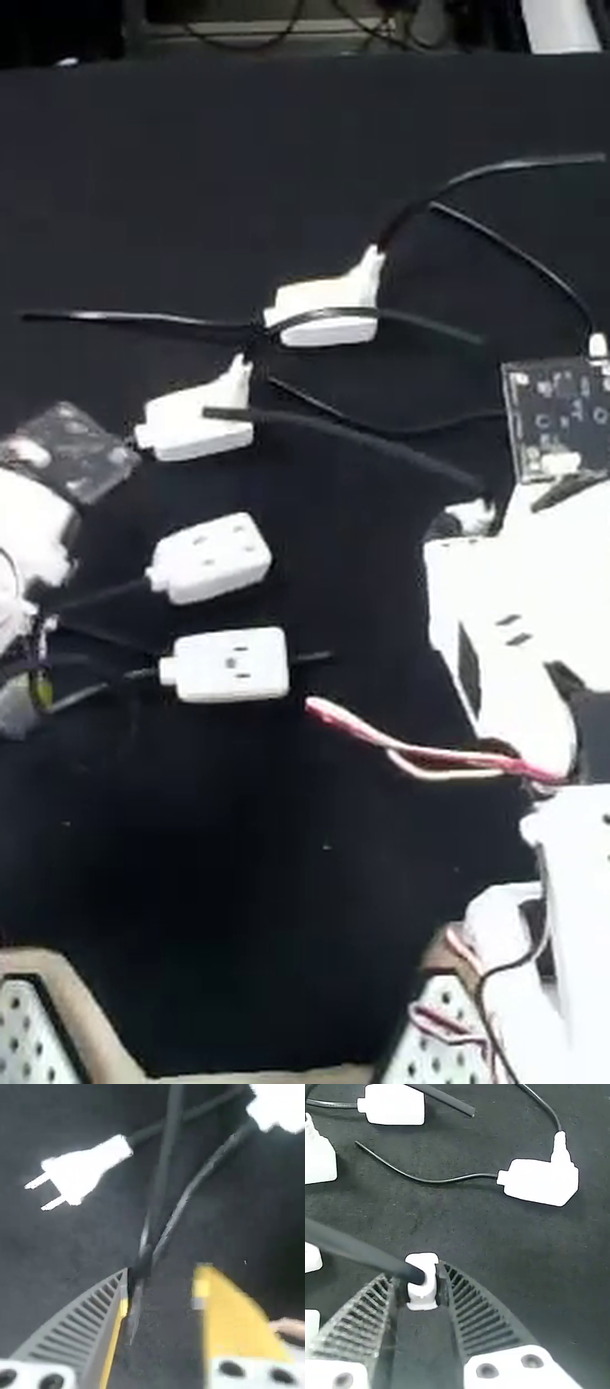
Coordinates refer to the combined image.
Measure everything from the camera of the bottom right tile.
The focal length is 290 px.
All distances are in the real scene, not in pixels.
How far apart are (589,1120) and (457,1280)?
0.718ft

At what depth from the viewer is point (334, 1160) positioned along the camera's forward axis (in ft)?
0.739

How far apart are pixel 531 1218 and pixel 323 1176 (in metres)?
0.167

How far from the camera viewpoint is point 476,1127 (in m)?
0.253

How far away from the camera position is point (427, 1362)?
195 millimetres

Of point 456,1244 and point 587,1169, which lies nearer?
point 456,1244

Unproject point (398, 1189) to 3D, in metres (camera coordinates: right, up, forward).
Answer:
(-0.048, 0.038, 0.232)

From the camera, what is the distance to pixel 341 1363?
0.241ft

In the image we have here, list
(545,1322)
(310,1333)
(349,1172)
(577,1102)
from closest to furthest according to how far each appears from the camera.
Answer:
(310,1333), (545,1322), (349,1172), (577,1102)

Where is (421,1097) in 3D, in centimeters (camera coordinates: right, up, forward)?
(-3.0, 11.2, 23.1)

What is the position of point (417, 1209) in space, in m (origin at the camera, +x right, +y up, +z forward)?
(-0.032, 0.022, 0.228)

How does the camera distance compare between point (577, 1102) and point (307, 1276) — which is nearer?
point (307, 1276)

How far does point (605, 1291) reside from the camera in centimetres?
21.6

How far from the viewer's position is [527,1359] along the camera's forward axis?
80 mm

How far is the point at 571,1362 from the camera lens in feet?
0.658

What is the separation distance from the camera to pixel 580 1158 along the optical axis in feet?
0.816

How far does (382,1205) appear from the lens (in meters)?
0.227

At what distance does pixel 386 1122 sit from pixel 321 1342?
0.208 meters

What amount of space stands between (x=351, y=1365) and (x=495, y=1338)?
41 millimetres

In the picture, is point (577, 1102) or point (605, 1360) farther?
point (577, 1102)

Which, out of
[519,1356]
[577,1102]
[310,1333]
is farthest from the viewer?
[577,1102]

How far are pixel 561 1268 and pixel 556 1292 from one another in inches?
0.74

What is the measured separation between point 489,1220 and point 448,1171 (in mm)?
54
